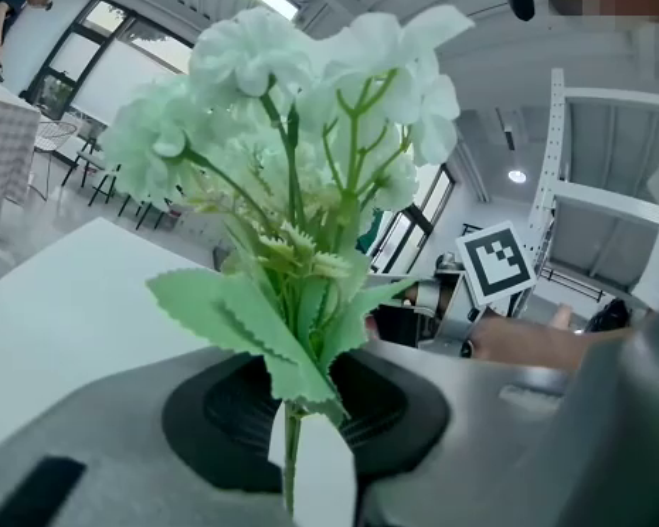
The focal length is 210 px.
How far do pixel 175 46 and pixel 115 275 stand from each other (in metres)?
4.04

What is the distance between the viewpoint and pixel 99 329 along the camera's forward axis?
0.518 feet

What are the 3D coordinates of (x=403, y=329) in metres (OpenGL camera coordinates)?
(0.088, -0.078, -0.254)

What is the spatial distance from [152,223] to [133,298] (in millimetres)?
2552

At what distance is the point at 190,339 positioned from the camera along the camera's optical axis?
26.1 cm

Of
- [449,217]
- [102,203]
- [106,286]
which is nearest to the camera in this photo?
[106,286]

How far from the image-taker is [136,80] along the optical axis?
1577 mm

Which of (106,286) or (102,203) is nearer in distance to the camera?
(106,286)

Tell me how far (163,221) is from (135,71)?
7.732 feet

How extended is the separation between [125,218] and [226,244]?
1.33m

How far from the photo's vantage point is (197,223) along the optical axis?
2.37m

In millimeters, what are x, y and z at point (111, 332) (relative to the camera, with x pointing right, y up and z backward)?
(-242, -91, -168)

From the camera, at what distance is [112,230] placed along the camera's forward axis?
0.31 metres

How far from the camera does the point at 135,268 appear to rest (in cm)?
28.5

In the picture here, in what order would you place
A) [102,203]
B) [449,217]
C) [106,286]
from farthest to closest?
[449,217] → [102,203] → [106,286]

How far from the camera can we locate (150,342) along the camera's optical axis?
0.673 ft

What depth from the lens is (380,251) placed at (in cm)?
488.5

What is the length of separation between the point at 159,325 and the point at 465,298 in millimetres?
363

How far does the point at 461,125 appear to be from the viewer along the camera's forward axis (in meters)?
4.08

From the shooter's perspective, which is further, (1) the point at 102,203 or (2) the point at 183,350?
(1) the point at 102,203

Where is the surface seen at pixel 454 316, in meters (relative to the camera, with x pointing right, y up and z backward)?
(0.115, -0.051, -0.191)

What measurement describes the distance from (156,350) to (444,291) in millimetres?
331
